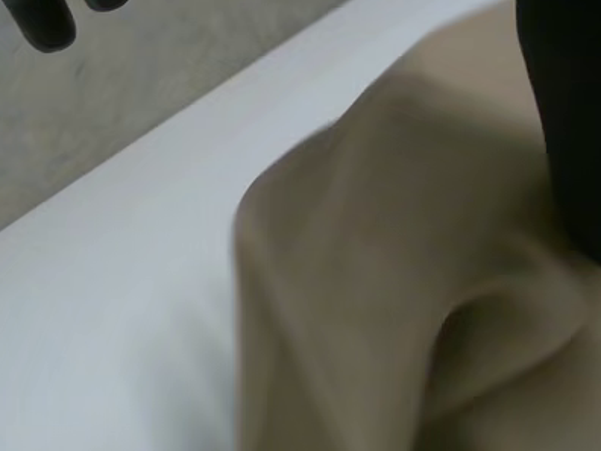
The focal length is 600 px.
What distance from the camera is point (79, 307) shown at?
1.375 feet

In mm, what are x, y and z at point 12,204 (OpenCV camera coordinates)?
(-318, -24, 646)

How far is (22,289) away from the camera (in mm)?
491

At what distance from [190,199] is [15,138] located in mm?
273

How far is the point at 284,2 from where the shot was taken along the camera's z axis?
2.334 feet

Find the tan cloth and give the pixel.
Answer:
[446, 345]

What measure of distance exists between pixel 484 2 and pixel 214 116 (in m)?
0.28

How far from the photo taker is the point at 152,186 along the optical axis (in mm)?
542

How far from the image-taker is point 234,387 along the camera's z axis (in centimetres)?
28.9

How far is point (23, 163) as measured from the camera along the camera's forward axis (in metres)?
0.64

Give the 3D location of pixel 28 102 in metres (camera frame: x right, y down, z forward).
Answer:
(-0.292, -0.132, 0.619)

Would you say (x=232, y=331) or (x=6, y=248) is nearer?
(x=232, y=331)

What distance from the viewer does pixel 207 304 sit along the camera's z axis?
1.154 feet

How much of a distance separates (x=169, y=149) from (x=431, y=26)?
281mm

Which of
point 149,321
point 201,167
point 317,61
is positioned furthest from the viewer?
point 317,61

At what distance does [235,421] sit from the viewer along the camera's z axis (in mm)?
273

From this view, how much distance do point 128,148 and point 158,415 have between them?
0.43 m

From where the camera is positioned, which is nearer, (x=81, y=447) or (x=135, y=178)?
(x=81, y=447)
